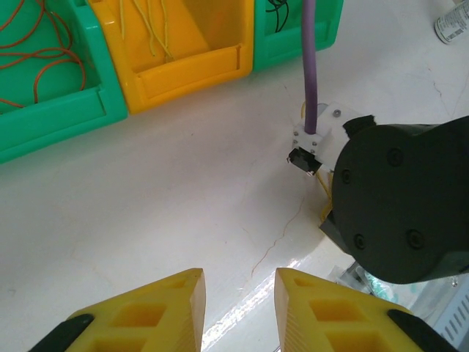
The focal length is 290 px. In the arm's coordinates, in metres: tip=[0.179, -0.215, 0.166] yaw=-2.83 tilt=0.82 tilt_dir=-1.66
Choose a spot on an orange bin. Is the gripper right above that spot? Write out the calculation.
Orange bin: pixel (190, 62)
Going straight down, the gripper lands at: (166, 271)
Offset right in the picture ≈ 0.003 m
Offset up in the picture ≈ 0.158 m
Picture right, in the arm's axes = (cos(yaw), sin(yaw)) = (cos(-2.83), sin(-2.83)) = (-0.952, -0.307)
Picture up, in the arm's axes = (-sin(yaw), cos(yaw)) = (0.307, -0.952)
Move = offset right × picture right + offset up × picture up = 0.003 × (-0.952, -0.307) + 0.158 × (0.307, -0.952) = (0.046, -0.151) m
New position = tip + move = (0.179, -0.215) + (0.046, -0.151) = (0.225, -0.366) m
Length of the move = √(0.046² + (-0.151)²) = 0.158 m
Lined up (within 0.02 m)? 0.158 ≥ 0.02, so no
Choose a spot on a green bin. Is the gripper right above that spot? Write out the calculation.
Green bin: pixel (66, 111)
Going straight down, the gripper lands at: (166, 271)
Offset right in the picture ≈ -0.079 m
Offset up in the picture ≈ 0.103 m
Picture right, in the arm's axes = (cos(yaw), sin(yaw)) = (cos(-2.83), sin(-2.83)) = (-0.952, -0.307)
Picture up, in the arm's axes = (-sin(yaw), cos(yaw)) = (0.307, -0.952)
Move = offset right × picture right + offset up × picture up = -0.079 × (-0.952, -0.307) + 0.103 × (0.307, -0.952) = (0.107, -0.074) m
New position = tip + move = (0.179, -0.215) + (0.107, -0.074) = (0.286, -0.289) m
Length of the move = √(0.107² + (-0.074)²) = 0.130 m
Lined up (within 0.02 m)? 0.130 ≥ 0.02, so no
